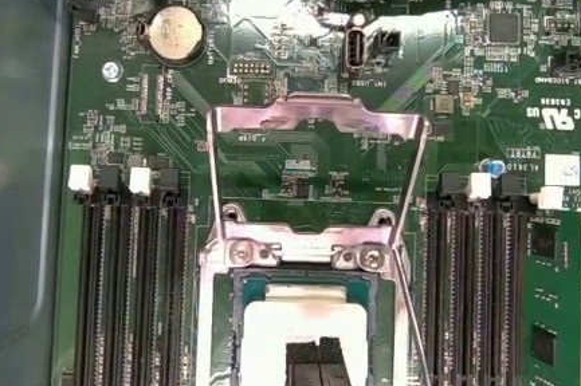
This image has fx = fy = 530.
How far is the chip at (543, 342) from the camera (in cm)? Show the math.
Actual size ≈ 1.0 cm
Edges: (542, 360), (544, 328)
Size in pixels = √((544 − 542)² + (360 − 328)²) = 32 px
Depth = focal length × actual size ÷ size in pixels = 530 × 1.0 ÷ 32 = 16.6 cm
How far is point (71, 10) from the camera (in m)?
0.191
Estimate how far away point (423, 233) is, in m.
0.193
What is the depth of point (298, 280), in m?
0.188
